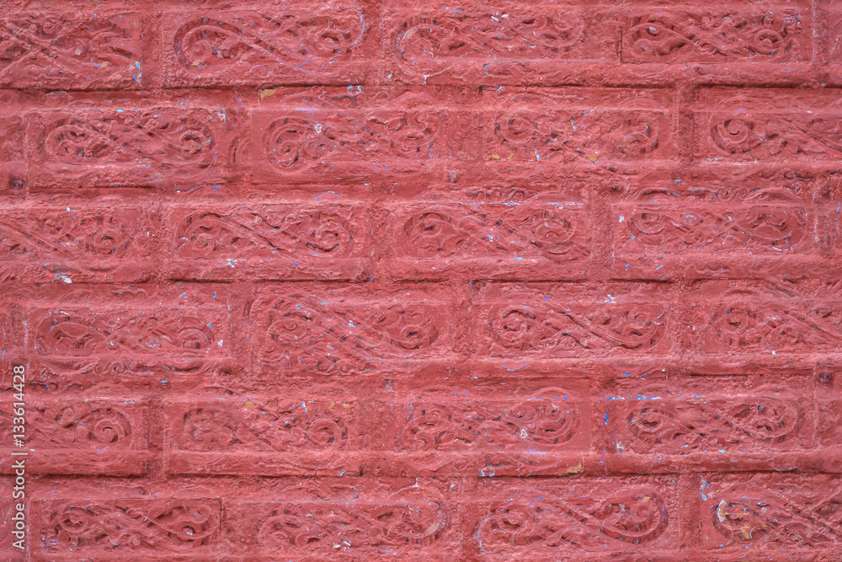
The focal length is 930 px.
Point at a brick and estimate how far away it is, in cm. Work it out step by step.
Pixel: (269, 46)
Endpoints: (162, 50), (375, 43)
Apparent size = sqrt((375 - 162)**2 + (50 - 43)**2) = 213 px
Actual size ~ 21.9 cm
Distance = focal length * actual size / apparent size = 930 * 21.9 / 213 = 95.6 cm
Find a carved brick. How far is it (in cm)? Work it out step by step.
Pixel: (707, 416)
Endpoints: (598, 418), (810, 414)
Apparent size = sqrt((810 - 598)**2 + (418 - 414)**2) = 212 px
Actual size ~ 21.8 cm
Distance = focal length * actual size / apparent size = 930 * 21.8 / 212 = 95.6 cm
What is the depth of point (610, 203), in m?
0.955
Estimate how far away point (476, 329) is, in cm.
95.4
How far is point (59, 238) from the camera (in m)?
0.954
